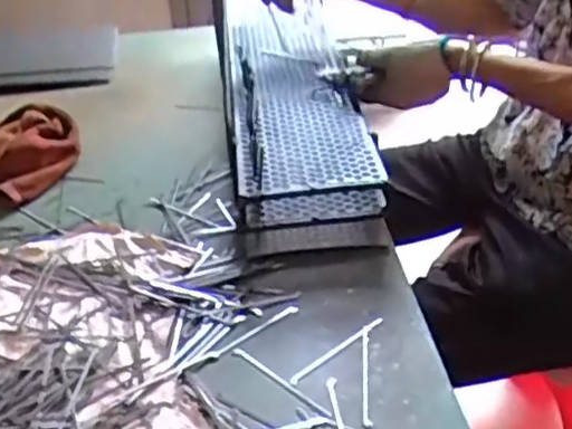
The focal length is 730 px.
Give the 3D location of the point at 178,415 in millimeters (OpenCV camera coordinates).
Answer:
(-86, 160, 577)

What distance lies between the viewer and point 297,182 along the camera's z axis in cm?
71.5

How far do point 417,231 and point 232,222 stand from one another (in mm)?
368

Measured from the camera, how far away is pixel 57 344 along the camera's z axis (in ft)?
2.13

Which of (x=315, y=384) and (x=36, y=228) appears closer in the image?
(x=315, y=384)

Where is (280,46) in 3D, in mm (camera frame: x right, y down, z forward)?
(-7, -231, 999)

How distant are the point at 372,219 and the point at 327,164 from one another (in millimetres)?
73

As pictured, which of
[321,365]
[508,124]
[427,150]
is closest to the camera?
[321,365]

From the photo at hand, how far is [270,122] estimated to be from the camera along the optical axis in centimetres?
82.6

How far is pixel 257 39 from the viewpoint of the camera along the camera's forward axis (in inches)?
41.15

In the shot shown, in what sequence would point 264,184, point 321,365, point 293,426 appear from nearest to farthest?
point 293,426 → point 321,365 → point 264,184

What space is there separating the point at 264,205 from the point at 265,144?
9.1cm

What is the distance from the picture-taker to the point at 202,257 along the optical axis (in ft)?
2.47

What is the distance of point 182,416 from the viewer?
576 millimetres

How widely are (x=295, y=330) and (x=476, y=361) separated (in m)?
0.25

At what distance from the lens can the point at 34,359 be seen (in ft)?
2.09

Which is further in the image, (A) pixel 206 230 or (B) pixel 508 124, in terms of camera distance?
(B) pixel 508 124

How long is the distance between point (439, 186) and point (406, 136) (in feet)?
0.29

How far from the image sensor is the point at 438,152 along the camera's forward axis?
1.08m

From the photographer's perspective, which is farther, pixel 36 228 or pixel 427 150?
pixel 427 150

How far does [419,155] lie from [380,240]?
334 millimetres

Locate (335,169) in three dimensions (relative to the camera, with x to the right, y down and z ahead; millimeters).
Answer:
(50, -46, 740)

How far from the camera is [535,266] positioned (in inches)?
32.16
